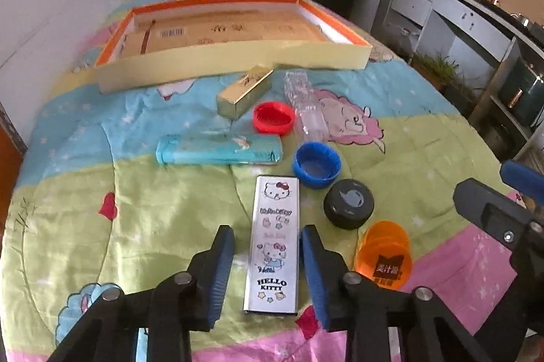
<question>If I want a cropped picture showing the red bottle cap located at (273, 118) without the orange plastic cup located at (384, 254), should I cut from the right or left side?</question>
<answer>right</answer>
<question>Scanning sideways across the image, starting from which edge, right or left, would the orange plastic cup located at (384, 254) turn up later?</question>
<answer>left</answer>
